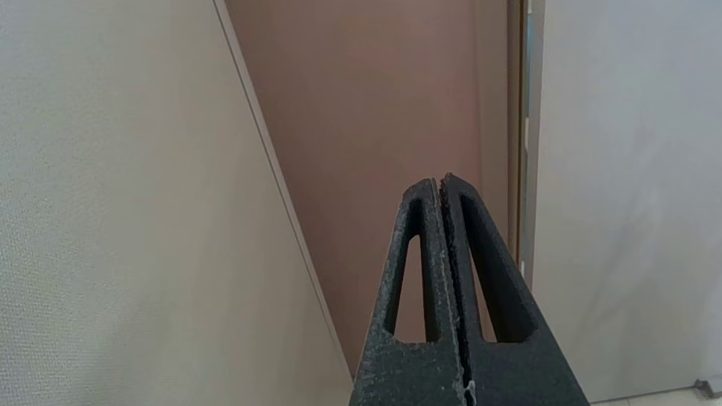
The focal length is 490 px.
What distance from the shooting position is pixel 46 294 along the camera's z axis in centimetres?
22.6

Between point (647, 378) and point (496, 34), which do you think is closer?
point (496, 34)

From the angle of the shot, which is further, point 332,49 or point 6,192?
point 332,49

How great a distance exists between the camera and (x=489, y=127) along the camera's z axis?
0.61 metres

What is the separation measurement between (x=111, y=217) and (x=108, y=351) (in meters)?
0.07

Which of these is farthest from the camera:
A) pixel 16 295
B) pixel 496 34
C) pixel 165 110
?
pixel 496 34

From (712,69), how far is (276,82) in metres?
0.49

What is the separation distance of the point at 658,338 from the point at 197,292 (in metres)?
0.69

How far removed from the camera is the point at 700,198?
0.55 metres

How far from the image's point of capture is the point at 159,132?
1.107 feet

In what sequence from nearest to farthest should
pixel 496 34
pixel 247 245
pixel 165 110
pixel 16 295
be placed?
pixel 16 295 → pixel 165 110 → pixel 247 245 → pixel 496 34

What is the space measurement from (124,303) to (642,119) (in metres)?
0.51

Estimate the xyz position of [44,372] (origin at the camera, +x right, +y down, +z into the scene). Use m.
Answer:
(-0.139, 0.074, 0.218)

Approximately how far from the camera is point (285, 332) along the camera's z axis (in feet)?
1.72

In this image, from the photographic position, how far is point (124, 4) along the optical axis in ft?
1.04

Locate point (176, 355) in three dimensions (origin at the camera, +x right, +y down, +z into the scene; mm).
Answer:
(-119, 100, 319)

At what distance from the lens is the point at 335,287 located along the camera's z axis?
81.0cm

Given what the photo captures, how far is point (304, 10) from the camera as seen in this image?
0.56 metres

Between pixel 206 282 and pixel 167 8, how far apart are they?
206 mm

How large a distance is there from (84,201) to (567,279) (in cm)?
58.1

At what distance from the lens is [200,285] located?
361 mm

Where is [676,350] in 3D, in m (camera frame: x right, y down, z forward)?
(0.499, 0.233, 0.715)

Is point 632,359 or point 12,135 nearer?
point 12,135
